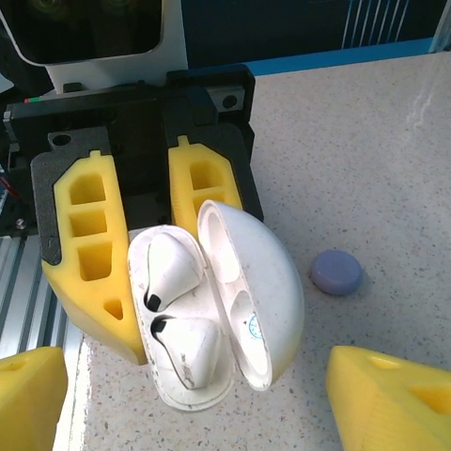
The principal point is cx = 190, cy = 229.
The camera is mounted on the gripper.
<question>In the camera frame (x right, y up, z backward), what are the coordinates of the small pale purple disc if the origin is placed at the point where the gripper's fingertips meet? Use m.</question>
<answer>0.142, -0.008, -0.267</answer>
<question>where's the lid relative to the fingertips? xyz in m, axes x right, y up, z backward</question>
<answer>0.015, 0.019, 0.013</answer>
